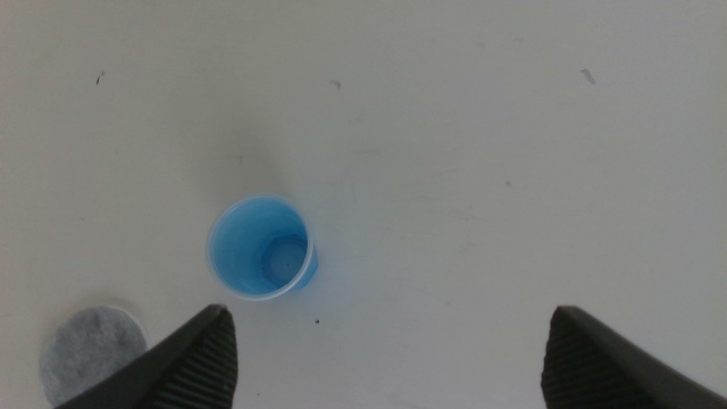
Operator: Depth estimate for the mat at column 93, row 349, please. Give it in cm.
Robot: about 40.5 cm
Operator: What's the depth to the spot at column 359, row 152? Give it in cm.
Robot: about 43.4 cm
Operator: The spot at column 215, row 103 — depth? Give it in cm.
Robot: about 44.1 cm
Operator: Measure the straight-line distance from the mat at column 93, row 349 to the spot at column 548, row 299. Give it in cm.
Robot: about 35.3 cm
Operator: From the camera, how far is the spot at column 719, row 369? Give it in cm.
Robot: about 36.2 cm
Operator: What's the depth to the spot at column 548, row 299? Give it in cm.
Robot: about 38.9 cm
